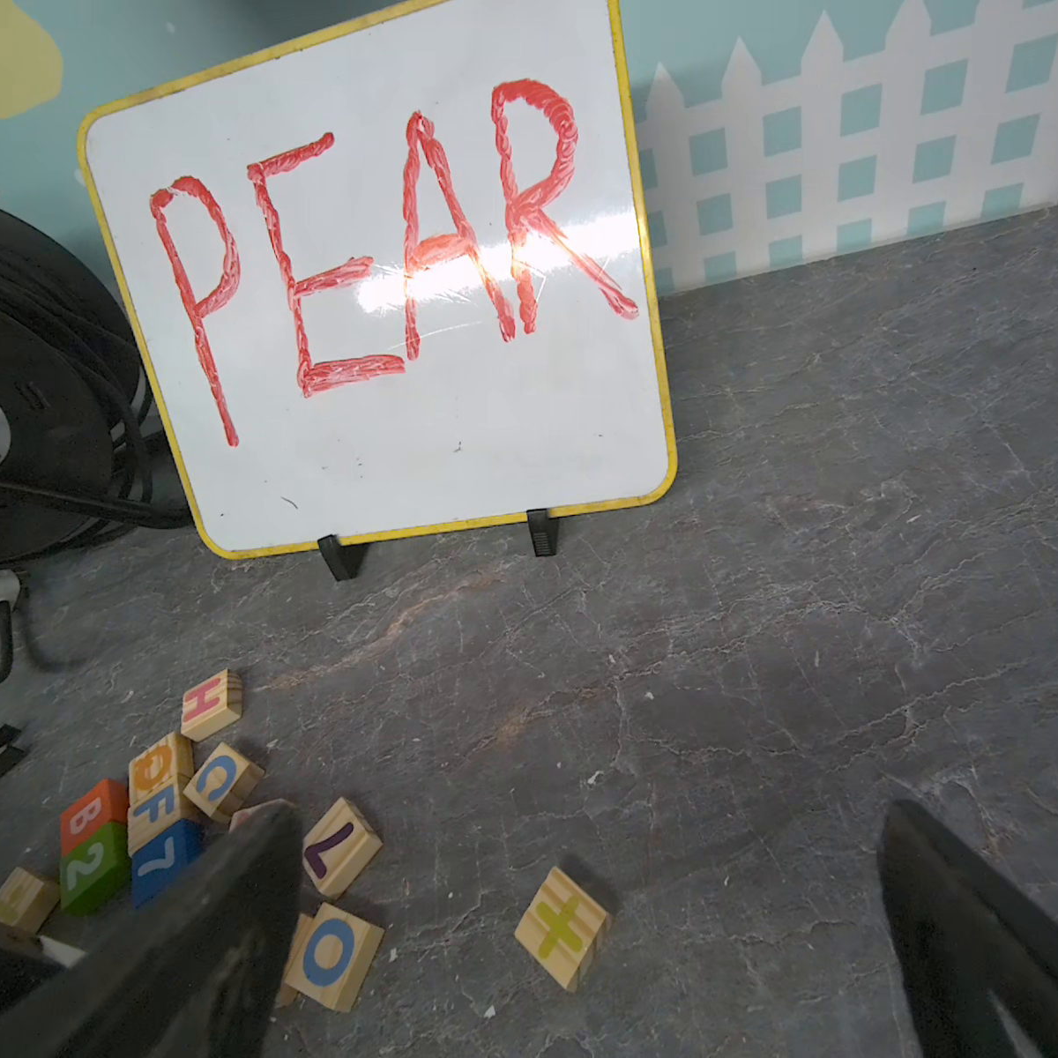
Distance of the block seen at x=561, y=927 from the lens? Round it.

25 cm

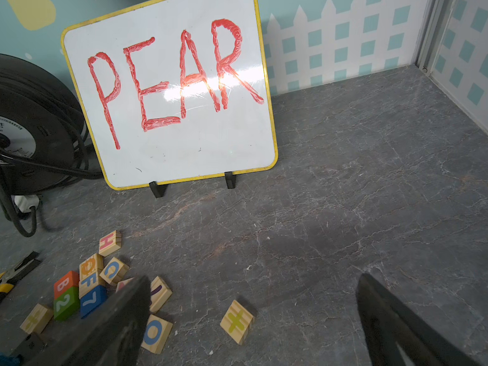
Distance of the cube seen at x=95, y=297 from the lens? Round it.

31 cm

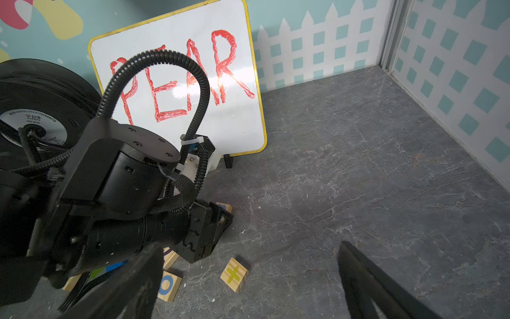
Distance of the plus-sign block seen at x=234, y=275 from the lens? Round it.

25 cm

